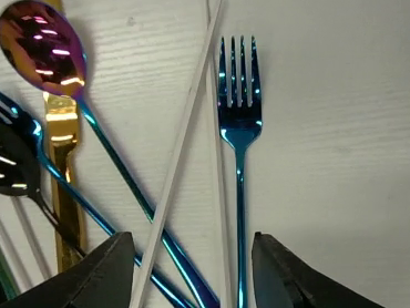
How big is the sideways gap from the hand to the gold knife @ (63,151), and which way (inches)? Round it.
3 left

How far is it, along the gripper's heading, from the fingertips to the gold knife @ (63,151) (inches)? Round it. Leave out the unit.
4

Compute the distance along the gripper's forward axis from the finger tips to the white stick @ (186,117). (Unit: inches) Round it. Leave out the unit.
4

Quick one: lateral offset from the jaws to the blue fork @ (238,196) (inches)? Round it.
1 right

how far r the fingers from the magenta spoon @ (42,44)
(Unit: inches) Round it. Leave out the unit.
6

